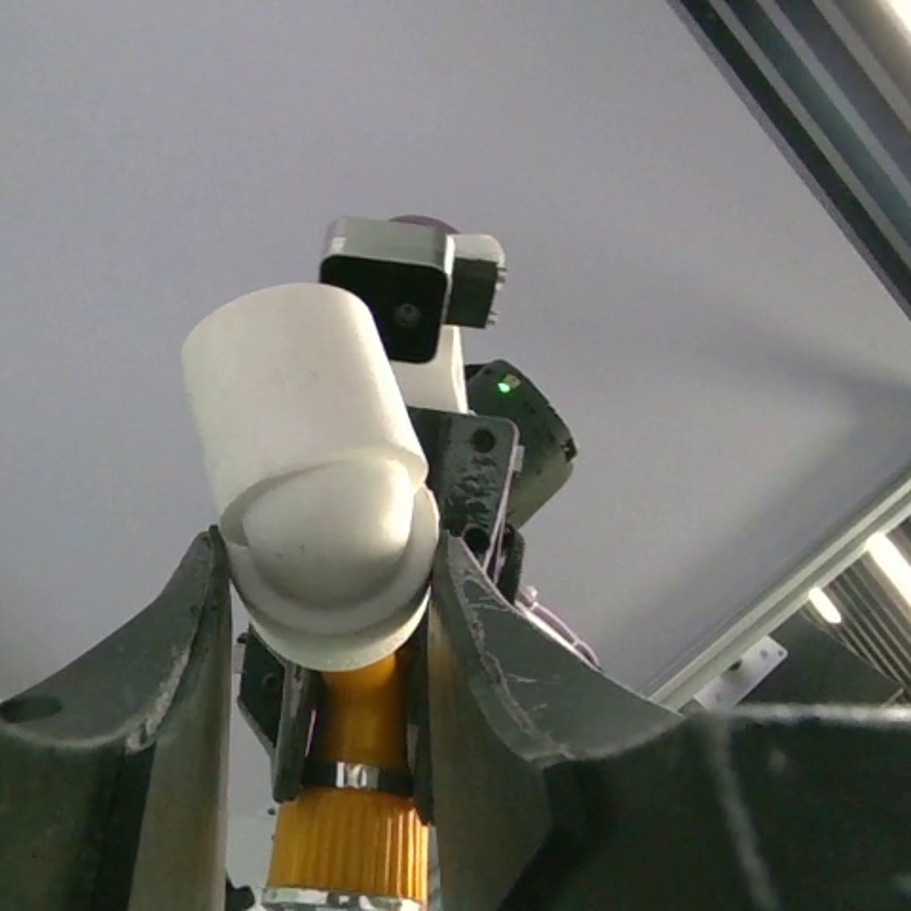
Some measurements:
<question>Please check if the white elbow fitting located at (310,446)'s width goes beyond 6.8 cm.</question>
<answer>No.</answer>
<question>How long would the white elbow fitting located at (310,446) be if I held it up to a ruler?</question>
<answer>6.1 cm.</answer>
